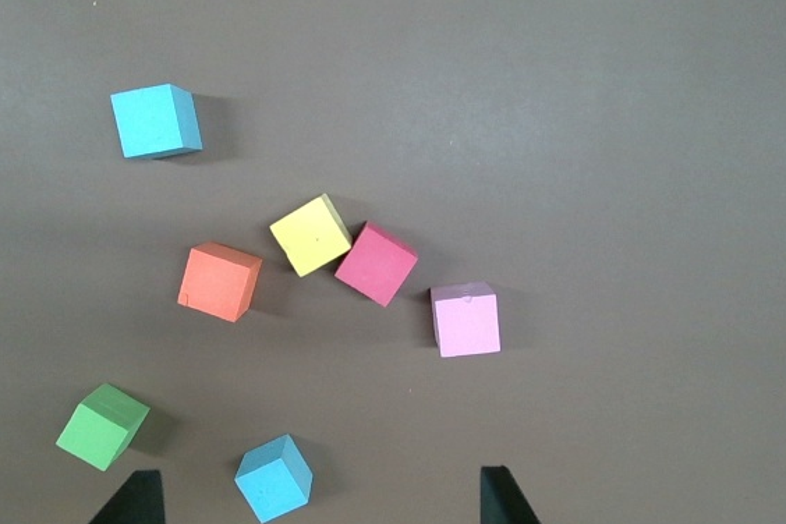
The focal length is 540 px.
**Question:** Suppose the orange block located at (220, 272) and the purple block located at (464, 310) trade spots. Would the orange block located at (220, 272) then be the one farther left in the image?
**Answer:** no

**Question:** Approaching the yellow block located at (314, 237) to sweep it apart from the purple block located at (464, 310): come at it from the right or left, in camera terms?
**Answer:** right

